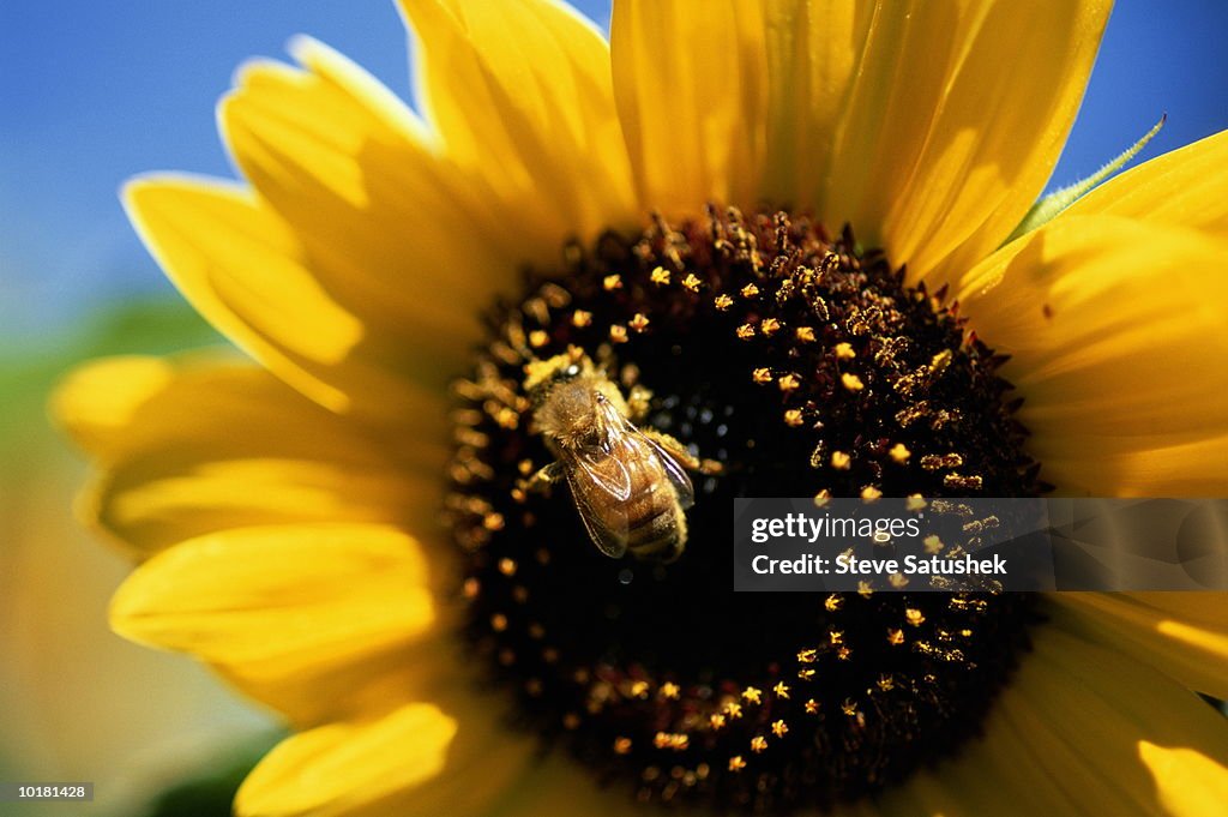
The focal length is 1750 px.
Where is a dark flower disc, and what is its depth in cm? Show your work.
Position in the image: (776, 427)
Opposite edges: (722, 216), (752, 811)
Apparent size = √((752 - 722)² + (811 - 216)²) = 596 px
True size ≈ 3.5 cm
Distance = focal length · true size / apparent size = 1750 · 3.5 / 596 = 10.3 cm
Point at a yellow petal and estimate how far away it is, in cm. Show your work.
Position in the image: (235, 452)
Opposite edges: (61, 419), (438, 478)
Apparent size = √((438 - 61)² + (478 - 419)²) = 382 px
True size ≈ 2.3 cm
Distance = focal length · true size / apparent size = 1750 · 2.3 / 382 = 10.5 cm
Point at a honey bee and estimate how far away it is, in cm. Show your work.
Position in the image: (611, 460)
Opposite edges: (542, 361), (674, 558)
Apparent size = √((674 - 542)² + (558 - 361)²) = 237 px
True size ≈ 1.4 cm
Distance = focal length · true size / apparent size = 1750 · 1.4 / 237 = 10.3 cm
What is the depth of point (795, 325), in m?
0.099
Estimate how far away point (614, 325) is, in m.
0.106
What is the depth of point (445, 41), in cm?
9.9
